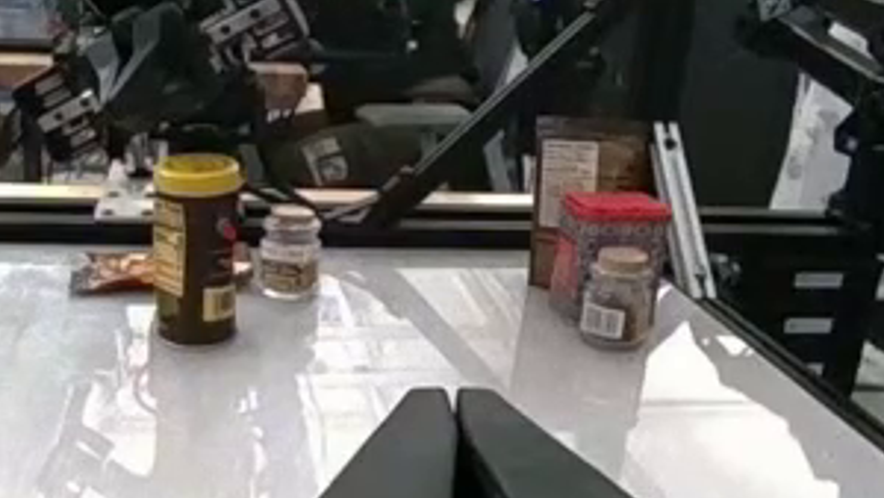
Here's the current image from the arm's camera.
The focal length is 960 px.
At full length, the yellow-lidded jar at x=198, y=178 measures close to 11.1 centimeters.
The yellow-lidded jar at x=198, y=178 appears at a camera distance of 53.6 centimeters.
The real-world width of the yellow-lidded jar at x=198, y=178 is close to 4.6 centimeters.
